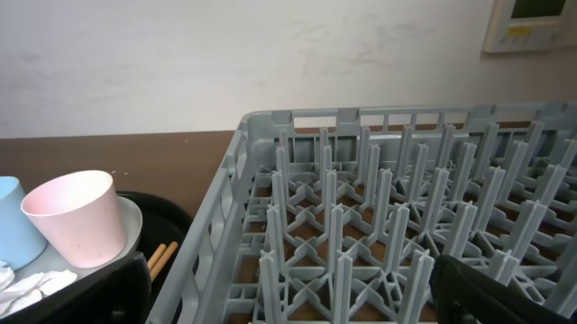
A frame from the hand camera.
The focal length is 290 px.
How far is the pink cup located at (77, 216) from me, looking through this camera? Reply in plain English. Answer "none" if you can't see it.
Approximately 26.7 centimeters.
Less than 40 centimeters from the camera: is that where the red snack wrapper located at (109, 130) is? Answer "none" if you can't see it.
none
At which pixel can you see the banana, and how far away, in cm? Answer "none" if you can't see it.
none
